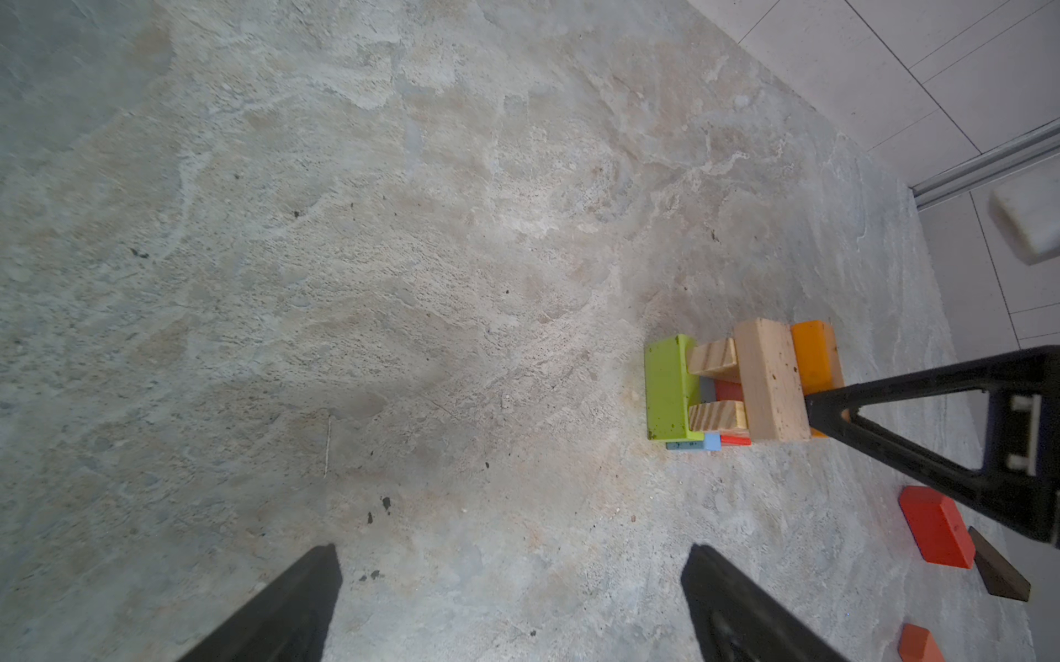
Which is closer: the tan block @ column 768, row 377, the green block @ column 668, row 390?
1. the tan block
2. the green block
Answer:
1.
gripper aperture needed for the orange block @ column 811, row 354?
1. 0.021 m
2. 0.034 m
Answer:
1.
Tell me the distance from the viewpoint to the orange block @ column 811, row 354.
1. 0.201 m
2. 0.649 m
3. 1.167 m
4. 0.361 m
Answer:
1.
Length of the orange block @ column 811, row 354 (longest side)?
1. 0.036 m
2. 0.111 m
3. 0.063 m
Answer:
1.
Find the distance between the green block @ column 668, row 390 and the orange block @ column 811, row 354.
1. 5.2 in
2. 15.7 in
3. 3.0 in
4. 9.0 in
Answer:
3.
